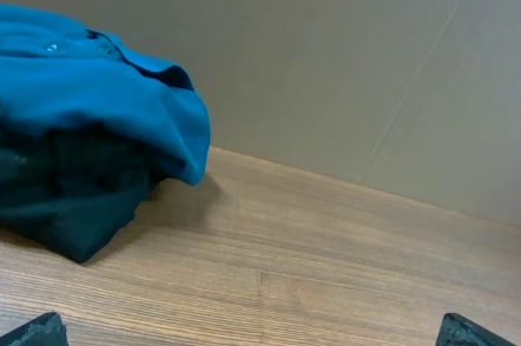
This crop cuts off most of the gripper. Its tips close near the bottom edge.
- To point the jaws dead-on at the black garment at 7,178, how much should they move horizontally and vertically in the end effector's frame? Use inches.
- 7.8 inches left; 1.8 inches down
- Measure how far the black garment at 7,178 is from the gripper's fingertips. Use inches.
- 11.4 inches
